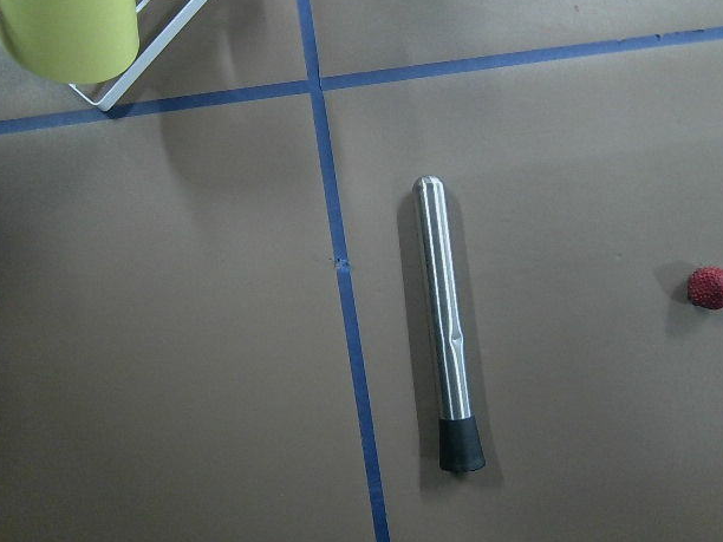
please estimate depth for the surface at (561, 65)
0.42 m

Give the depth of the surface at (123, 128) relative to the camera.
0.40 m

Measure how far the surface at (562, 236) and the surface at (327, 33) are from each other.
0.23 m

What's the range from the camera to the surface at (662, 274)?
0.41 m

